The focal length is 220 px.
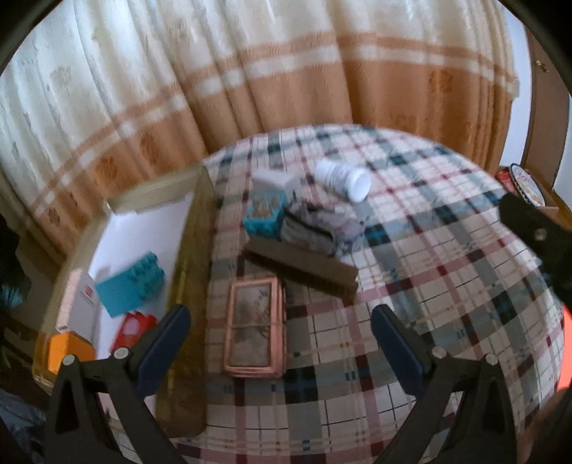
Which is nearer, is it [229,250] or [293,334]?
[293,334]

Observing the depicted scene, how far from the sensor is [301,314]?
0.151 metres

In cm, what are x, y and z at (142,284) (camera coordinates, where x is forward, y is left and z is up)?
(14.2, 10.5, -3.1)

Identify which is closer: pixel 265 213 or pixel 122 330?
pixel 122 330

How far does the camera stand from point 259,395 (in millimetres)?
117

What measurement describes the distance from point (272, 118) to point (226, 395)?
437mm

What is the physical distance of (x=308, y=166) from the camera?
0.279 m

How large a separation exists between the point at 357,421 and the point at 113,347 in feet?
0.561

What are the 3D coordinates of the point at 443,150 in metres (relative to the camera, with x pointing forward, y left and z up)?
(0.224, -0.232, 0.133)

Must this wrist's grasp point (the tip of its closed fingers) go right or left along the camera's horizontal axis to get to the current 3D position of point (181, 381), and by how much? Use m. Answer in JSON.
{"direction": "left", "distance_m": 0.059}

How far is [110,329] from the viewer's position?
0.157 meters

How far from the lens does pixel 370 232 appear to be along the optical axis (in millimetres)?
182

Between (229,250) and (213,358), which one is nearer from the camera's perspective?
(213,358)

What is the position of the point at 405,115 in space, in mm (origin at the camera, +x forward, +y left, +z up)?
(428, -327, 335)

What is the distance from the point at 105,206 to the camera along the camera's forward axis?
25.9cm

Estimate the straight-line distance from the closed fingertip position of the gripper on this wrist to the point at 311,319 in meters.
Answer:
0.033

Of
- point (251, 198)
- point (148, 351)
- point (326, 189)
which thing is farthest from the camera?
point (251, 198)

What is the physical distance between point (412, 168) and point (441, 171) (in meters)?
0.039

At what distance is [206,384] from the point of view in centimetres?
12.7

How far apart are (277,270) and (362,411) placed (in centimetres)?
11.9

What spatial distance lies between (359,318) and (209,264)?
14.2cm

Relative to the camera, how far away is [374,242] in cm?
17.5

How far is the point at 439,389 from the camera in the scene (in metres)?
0.042

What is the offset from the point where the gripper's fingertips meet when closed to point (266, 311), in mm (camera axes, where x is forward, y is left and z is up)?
(10, 8, -10)

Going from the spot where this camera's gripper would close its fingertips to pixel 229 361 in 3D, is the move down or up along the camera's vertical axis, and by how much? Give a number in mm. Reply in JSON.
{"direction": "down", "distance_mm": 40}

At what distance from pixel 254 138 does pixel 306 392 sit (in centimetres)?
38.7

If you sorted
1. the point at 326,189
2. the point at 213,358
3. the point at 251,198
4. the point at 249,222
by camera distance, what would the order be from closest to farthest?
the point at 213,358, the point at 249,222, the point at 326,189, the point at 251,198
